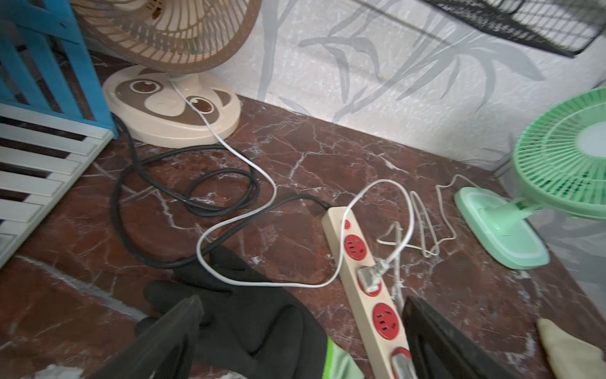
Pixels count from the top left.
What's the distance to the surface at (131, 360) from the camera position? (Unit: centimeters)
6 centimeters

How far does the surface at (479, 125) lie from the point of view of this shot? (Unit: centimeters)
62 centimeters

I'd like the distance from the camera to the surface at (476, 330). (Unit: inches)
13 inches

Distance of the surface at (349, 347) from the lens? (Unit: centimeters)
26 centimeters

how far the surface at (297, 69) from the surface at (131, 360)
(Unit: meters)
0.53 meters

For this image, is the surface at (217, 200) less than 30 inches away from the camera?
yes

